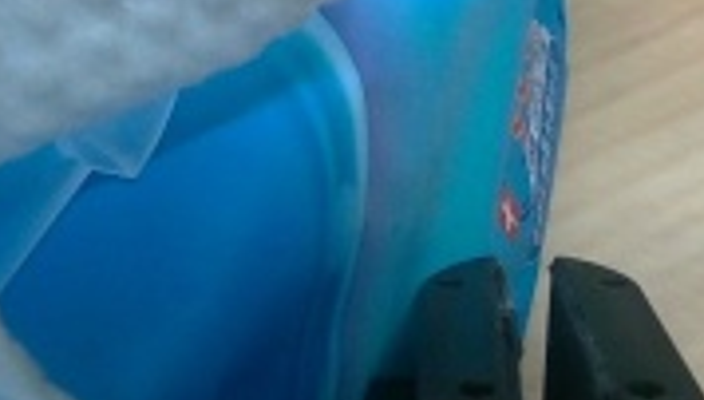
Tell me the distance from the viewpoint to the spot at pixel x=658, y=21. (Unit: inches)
6.4
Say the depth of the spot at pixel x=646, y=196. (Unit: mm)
139
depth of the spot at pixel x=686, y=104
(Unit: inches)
5.9
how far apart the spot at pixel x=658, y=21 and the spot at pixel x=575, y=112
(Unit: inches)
1.1
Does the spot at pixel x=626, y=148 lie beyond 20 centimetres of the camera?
Nope
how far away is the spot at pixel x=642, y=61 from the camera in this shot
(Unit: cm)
15.7
